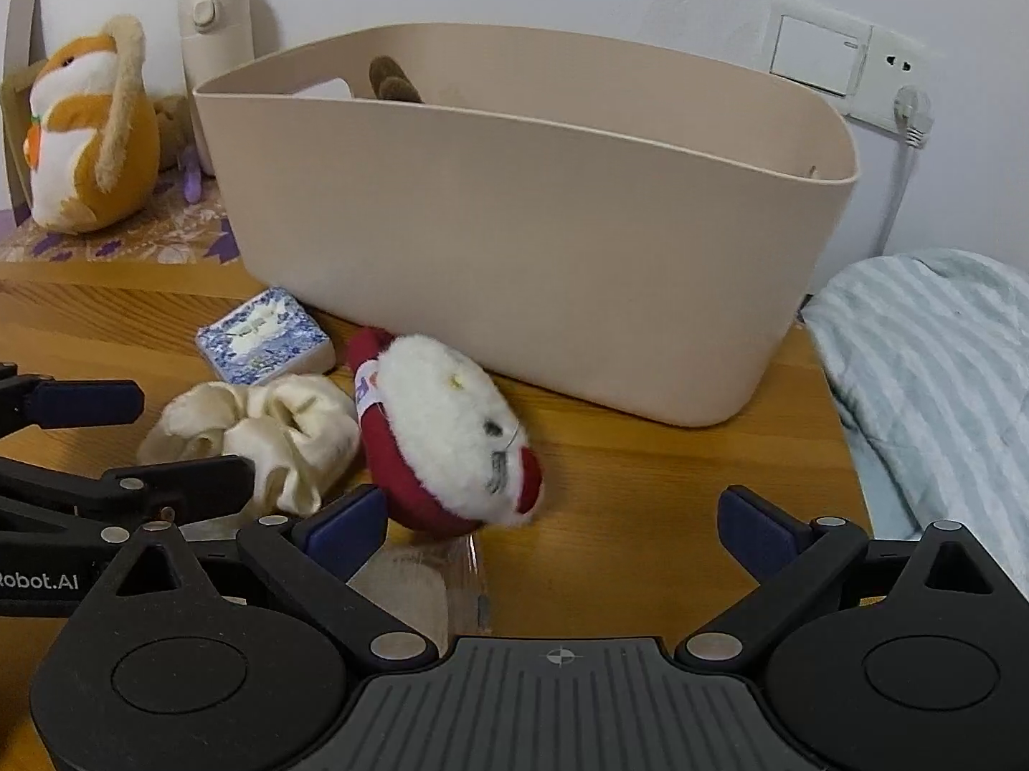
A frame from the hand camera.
width across the plush toy at (453, 460): 1.9 inches
